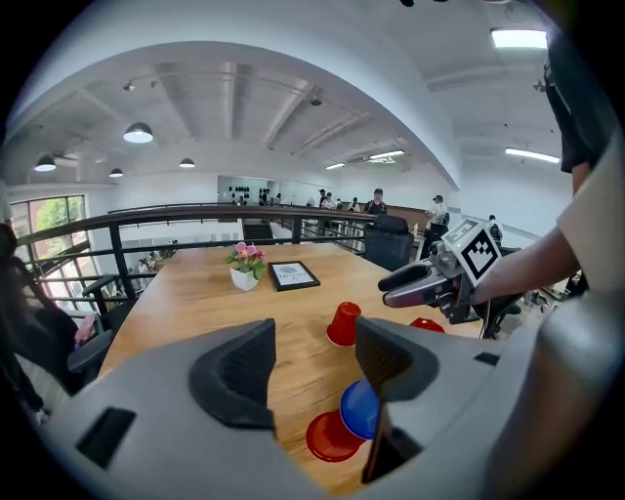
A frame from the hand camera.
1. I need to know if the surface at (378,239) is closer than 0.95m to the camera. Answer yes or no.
no
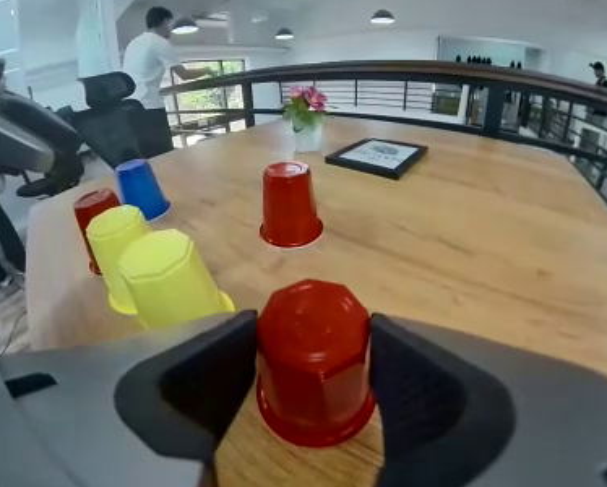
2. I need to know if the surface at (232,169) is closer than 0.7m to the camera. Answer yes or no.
yes
